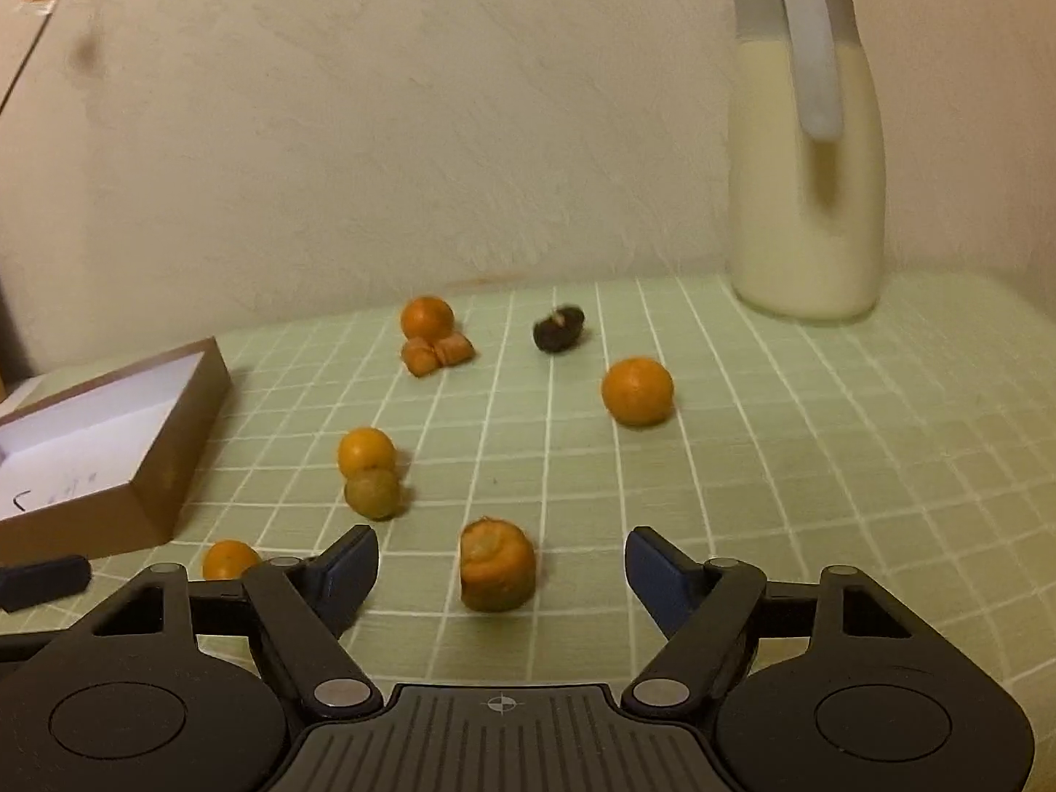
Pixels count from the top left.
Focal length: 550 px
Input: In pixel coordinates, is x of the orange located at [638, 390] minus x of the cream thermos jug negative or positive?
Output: Negative.
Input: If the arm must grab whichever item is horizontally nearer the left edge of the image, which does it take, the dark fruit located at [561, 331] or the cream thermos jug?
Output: The dark fruit.
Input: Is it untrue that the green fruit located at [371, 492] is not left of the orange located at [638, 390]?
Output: Yes.
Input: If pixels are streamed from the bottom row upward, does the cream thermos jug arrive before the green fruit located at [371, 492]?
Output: No.
